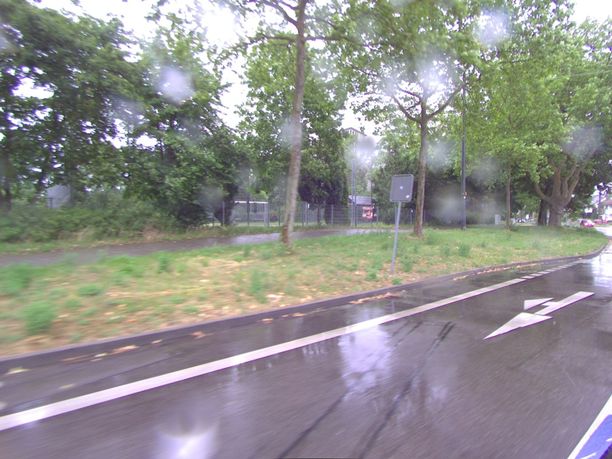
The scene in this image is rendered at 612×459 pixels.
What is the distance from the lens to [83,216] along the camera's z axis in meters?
13.6

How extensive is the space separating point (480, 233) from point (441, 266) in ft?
38.3

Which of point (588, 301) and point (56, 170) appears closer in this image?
point (588, 301)

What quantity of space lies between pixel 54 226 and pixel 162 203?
4398mm

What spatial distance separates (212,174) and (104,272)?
32.5 feet

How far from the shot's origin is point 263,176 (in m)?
26.1

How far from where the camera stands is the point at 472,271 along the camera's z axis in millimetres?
11165

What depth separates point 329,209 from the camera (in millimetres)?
26884

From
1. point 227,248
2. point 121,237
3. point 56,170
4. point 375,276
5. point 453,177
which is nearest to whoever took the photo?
point 375,276

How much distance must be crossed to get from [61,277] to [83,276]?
365 mm

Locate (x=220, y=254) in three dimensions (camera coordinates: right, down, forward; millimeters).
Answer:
(-2213, 609, 9897)

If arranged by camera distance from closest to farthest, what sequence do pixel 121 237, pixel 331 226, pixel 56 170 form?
pixel 121 237
pixel 56 170
pixel 331 226

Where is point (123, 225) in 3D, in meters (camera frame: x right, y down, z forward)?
(-6.72, -0.14, 14.24)

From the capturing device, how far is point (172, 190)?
1583cm

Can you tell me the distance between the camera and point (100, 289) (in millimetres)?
6253

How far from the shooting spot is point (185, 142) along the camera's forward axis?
16.3 m

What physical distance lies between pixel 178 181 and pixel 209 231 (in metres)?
2.58

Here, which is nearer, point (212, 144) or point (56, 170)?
point (56, 170)

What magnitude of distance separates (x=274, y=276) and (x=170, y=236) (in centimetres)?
882

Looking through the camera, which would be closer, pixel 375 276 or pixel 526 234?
pixel 375 276

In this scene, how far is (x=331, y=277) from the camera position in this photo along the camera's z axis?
28.0ft

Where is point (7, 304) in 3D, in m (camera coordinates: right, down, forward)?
(-4.14, 1.00, 5.43)

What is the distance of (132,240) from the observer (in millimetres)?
14049
